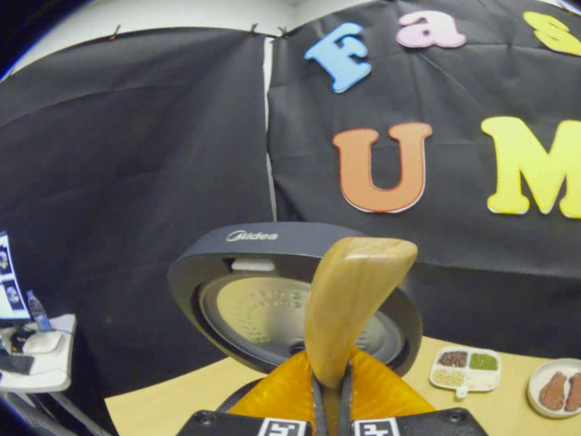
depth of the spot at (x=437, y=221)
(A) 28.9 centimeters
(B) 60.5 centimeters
B
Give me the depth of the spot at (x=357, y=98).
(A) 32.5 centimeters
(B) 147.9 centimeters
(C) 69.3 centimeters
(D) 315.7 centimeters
C
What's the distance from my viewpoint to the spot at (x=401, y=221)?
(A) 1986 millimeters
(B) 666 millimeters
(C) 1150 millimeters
B
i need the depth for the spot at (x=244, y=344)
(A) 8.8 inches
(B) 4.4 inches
A
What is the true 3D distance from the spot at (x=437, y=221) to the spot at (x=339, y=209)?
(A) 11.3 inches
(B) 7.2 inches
A
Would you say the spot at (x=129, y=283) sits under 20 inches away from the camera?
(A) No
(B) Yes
A
